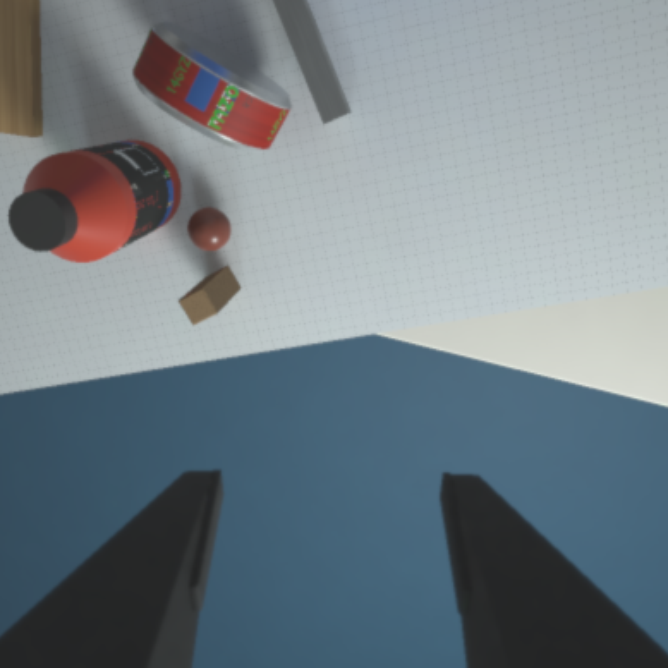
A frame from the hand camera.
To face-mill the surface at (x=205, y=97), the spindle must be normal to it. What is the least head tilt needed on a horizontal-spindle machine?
about 78 degrees
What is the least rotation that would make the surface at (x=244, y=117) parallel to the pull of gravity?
about 47 degrees
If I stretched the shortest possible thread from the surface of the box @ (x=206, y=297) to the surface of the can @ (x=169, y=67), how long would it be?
about 8.5 cm
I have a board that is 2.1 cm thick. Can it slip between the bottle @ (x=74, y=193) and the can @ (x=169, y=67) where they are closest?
yes
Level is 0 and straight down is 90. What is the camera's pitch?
about 69 degrees
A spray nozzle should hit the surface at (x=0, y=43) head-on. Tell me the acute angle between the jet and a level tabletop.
about 90 degrees
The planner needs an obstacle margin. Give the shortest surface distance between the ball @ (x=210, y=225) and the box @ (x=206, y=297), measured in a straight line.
about 1.4 cm
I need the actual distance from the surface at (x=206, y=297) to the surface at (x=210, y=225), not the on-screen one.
about 4.9 cm
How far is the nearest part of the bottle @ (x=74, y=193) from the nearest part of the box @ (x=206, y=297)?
about 4.3 cm
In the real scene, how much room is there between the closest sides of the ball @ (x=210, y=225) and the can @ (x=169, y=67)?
about 5.1 cm
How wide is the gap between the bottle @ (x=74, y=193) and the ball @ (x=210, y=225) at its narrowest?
about 1.3 cm
